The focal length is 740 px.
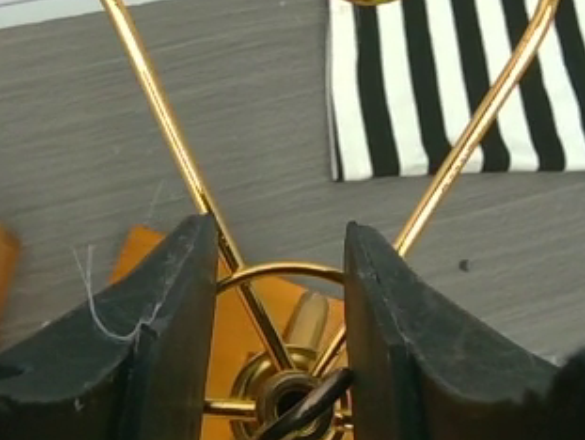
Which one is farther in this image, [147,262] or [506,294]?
[506,294]

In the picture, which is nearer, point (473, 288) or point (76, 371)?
point (76, 371)

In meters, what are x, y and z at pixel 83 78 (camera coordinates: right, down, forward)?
(-0.144, -0.098, 0.499)

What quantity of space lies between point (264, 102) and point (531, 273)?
21.1cm

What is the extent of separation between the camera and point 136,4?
1.693ft

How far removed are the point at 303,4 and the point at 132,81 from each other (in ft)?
0.444

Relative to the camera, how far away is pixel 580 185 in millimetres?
506

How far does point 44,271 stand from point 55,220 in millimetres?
33

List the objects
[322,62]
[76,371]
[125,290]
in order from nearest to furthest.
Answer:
[76,371], [125,290], [322,62]

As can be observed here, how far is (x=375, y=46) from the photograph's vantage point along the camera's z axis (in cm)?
51.0

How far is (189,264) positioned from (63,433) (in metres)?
0.068

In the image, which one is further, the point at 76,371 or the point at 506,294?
the point at 506,294

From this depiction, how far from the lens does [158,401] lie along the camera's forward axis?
7.7cm

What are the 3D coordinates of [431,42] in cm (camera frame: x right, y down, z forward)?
(9.9, -12.7, 51.6)

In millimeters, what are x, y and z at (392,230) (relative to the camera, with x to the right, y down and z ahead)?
(65, 6, 489)

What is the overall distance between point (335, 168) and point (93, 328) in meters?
0.407

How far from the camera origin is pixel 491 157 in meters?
0.495

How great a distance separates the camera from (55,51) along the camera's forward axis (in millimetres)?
502

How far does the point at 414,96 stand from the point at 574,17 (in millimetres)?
140

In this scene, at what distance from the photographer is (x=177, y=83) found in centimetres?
50.4

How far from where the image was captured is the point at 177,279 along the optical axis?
0.352 feet

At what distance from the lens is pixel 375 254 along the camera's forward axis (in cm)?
12.0

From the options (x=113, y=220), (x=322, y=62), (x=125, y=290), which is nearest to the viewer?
(x=125, y=290)
